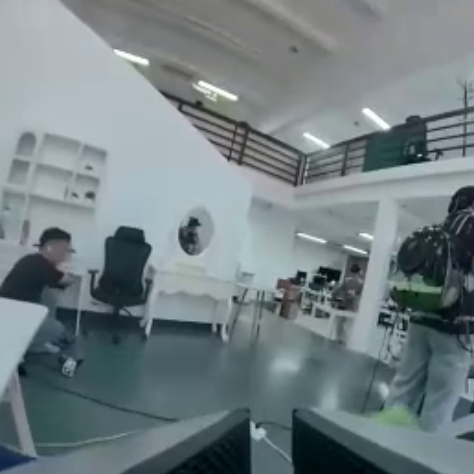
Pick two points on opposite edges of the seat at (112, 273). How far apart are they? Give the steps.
Physical size ≈ 47.5 cm
Edges: (90, 273), (144, 275)
Apparent size = √((144 − 90)² + (275 − 273)²) = 54 px
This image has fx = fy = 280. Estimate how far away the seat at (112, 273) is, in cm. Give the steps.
Depth = focal length × physical size / apparent size = 280 × 47.5 / 54 = 246.3 cm
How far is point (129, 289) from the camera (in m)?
2.329
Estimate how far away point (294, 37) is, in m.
2.535
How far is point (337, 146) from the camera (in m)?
3.958
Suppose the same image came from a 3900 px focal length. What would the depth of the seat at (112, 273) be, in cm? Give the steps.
Depth = focal length × physical size / apparent size = 3900 × 47.5 / 54 = 3430.6 cm
